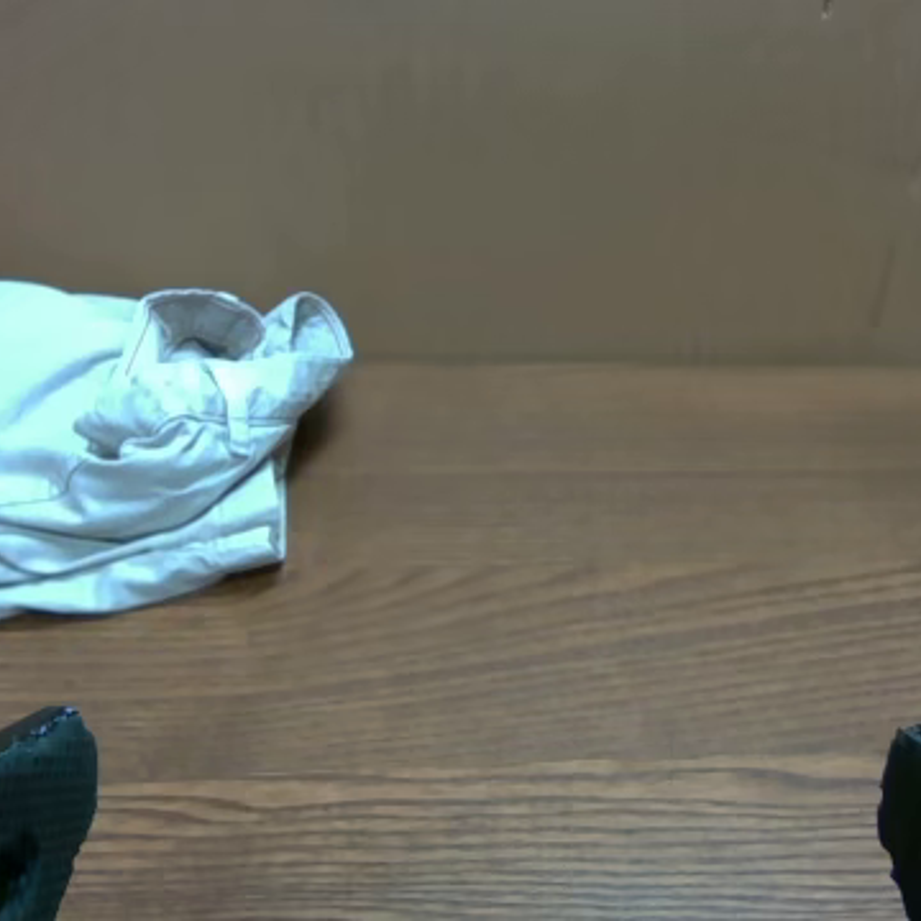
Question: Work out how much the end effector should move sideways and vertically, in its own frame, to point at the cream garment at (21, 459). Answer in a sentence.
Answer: Shift 21.8cm to the left and 9.4cm down.

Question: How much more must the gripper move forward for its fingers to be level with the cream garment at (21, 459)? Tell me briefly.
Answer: 27.2cm ahead.

